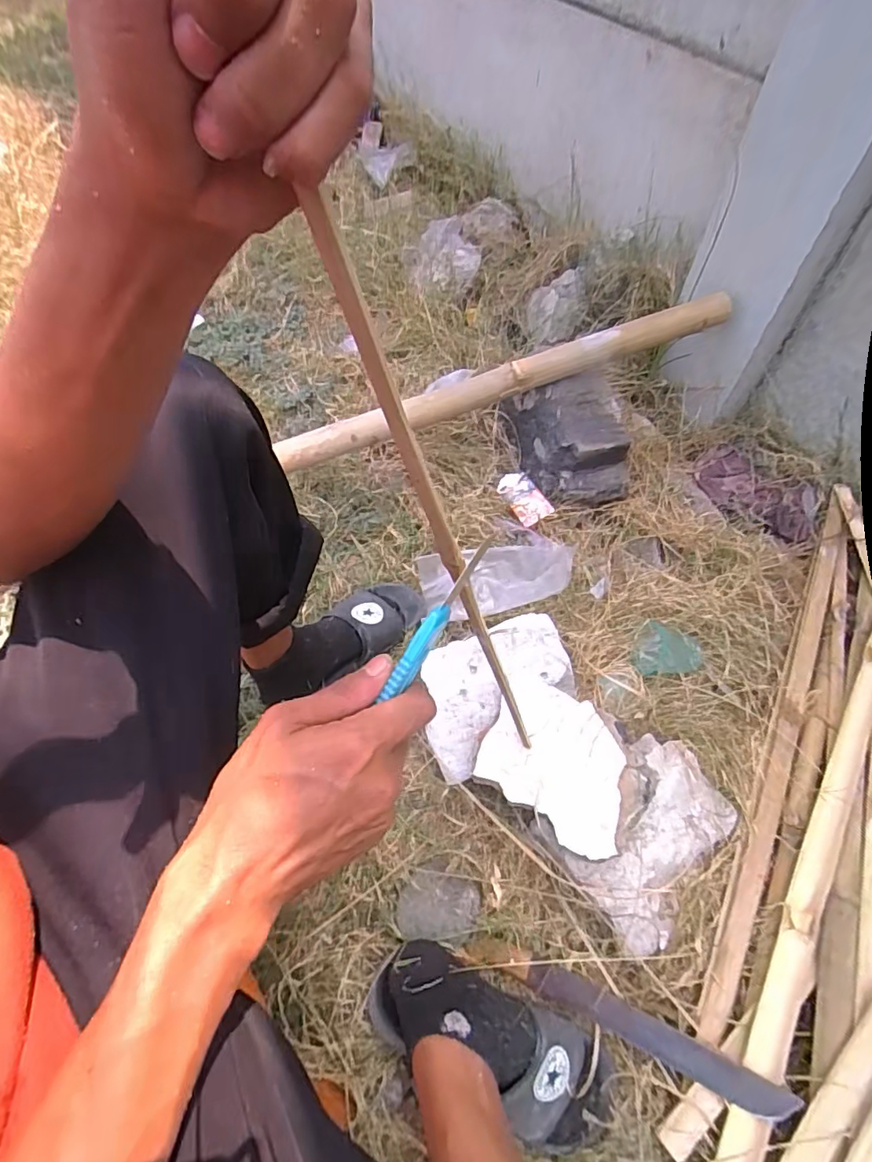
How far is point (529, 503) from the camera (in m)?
0.829
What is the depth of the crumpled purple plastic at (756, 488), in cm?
85.4
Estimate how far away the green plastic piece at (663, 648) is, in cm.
71.8
